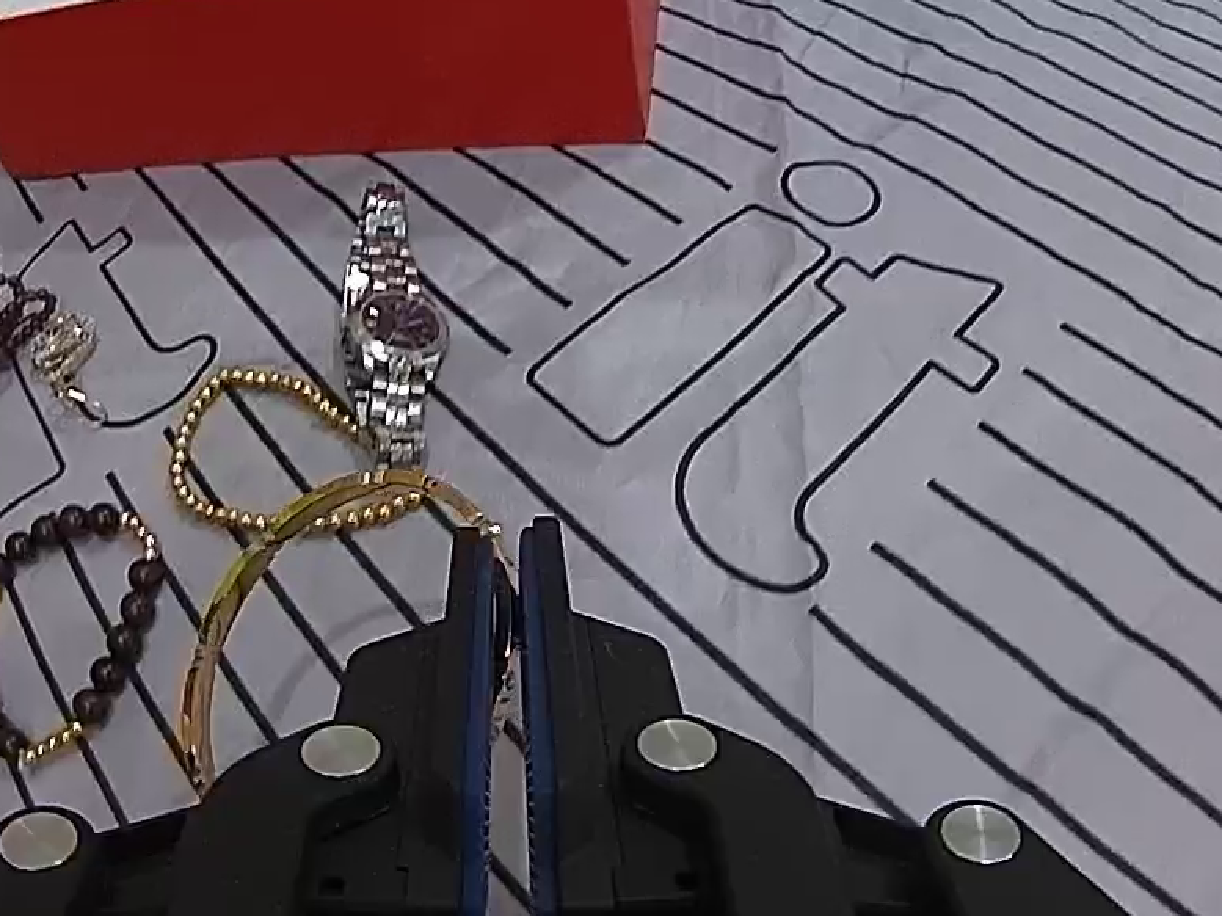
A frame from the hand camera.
1. If air were blown at the silver watch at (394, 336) from the outside inward toward the photo's middle, which way would the silver watch be pushed, left or right?
right
2. From the viewpoint of someone looking back toward the camera, is the silver watch on their left or right?
right
